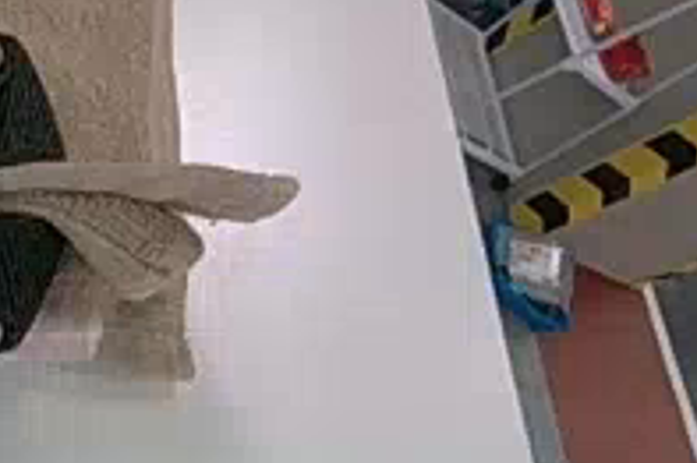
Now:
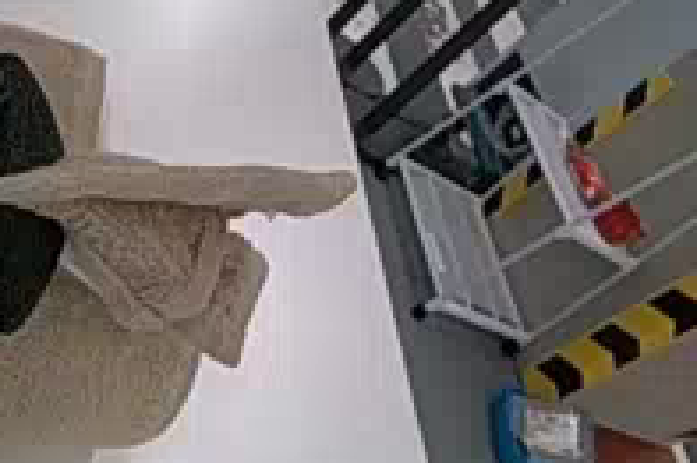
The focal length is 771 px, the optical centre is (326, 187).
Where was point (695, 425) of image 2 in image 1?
[667, 269]
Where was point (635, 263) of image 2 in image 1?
[635, 103]
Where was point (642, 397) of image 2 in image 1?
[623, 237]
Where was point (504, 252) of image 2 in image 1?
[503, 85]
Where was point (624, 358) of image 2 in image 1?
[612, 197]
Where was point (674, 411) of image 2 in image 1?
[650, 254]
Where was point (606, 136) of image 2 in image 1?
out of view
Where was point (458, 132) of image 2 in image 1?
out of view
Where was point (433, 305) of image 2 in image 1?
hidden
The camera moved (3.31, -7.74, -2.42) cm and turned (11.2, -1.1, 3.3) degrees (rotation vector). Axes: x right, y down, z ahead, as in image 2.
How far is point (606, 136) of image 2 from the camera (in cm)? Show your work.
Match in image 1: out of view, so can't triangulate
Depth by eye ≈ 233.6 cm
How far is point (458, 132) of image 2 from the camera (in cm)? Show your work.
Match in image 1: out of view, so can't triangulate
Depth by eye ≈ 283.7 cm
